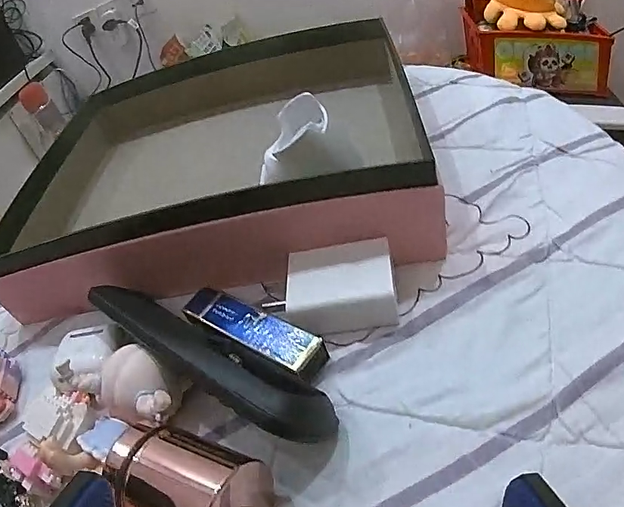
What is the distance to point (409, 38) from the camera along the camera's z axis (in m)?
1.040

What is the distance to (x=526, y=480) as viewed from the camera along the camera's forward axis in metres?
0.091

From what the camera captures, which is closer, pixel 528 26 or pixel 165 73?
pixel 165 73

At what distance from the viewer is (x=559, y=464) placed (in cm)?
14.3

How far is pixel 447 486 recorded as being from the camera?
149 mm

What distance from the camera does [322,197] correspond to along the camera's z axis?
0.212 meters

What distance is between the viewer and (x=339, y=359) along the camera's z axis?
7.97 inches

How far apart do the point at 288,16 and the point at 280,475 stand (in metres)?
1.177

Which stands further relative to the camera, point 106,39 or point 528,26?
point 106,39

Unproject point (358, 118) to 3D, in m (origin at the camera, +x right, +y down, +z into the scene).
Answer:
(0.035, -0.104, 0.347)

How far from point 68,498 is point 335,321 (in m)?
0.144

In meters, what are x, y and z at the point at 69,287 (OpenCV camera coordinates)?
(-0.145, 0.015, 0.253)

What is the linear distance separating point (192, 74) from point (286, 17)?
84.4 centimetres

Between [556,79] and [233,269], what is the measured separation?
986 mm

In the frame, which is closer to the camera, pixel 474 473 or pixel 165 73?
pixel 474 473

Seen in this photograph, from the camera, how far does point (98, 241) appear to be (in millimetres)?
231

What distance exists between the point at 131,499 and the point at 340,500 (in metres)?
0.077

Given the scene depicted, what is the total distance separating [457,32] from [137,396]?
116.9 cm

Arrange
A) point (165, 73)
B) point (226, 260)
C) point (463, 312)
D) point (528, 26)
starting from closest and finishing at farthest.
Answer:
point (463, 312) → point (226, 260) → point (165, 73) → point (528, 26)

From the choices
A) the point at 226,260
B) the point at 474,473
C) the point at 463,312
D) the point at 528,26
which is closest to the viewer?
the point at 474,473

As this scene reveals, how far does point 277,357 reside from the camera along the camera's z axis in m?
0.197

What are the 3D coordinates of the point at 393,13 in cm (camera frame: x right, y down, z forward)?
(19.6, -59.6, 102.8)

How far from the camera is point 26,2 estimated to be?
1.054 meters
